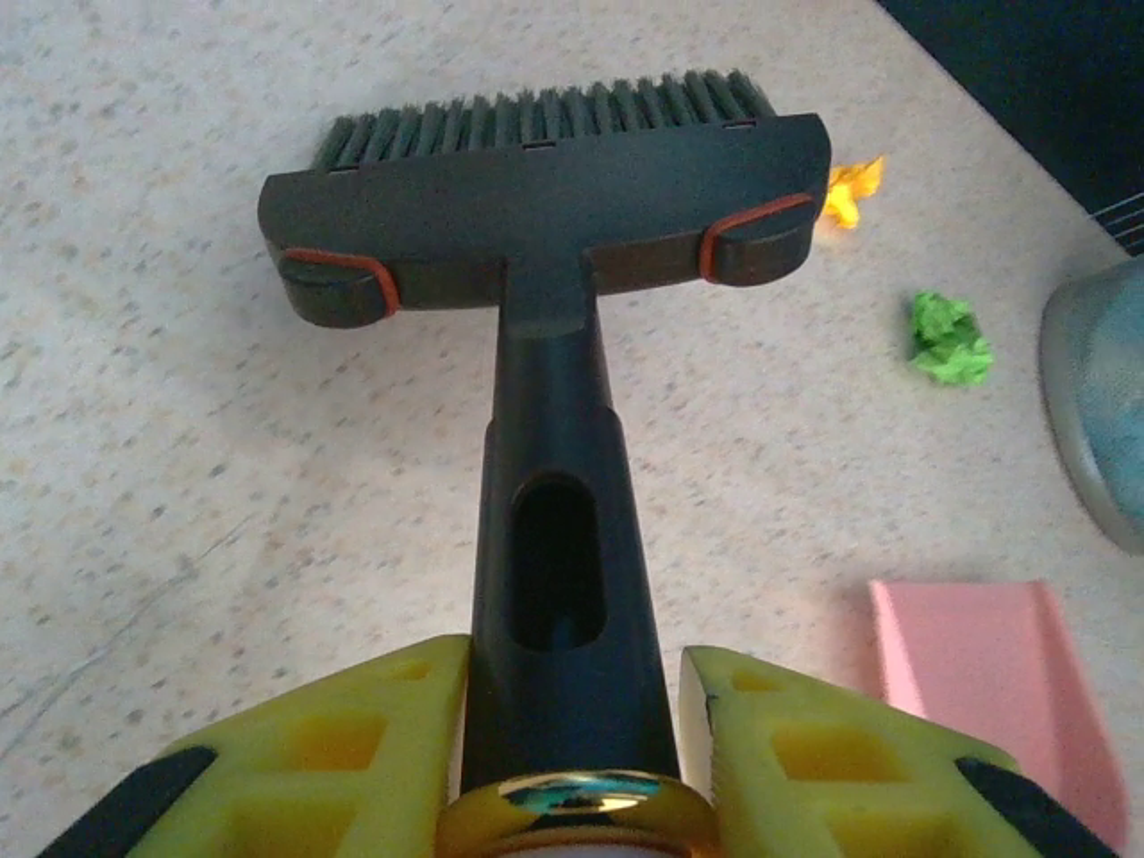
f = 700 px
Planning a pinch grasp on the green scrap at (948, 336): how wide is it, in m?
About 0.039 metres, judging by the image.
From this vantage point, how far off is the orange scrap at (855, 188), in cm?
37.5 centimetres.
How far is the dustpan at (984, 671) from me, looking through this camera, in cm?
35.2 centimetres or so.
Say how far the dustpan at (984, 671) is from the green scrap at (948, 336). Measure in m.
Around 0.175 metres, point to point.
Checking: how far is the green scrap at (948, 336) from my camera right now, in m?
About 0.376 metres from the camera.
